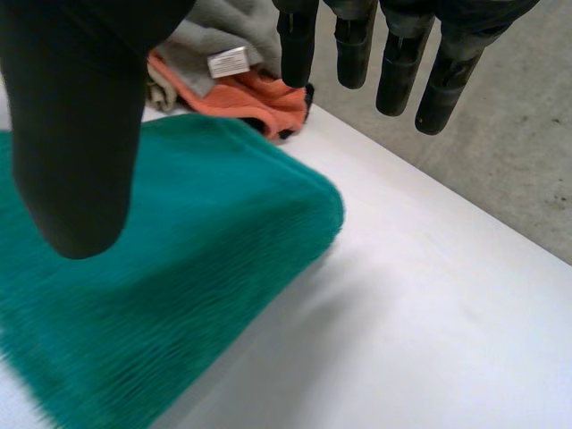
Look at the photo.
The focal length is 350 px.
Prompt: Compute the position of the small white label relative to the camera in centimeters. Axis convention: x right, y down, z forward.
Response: -6.5, -18.1, 42.6

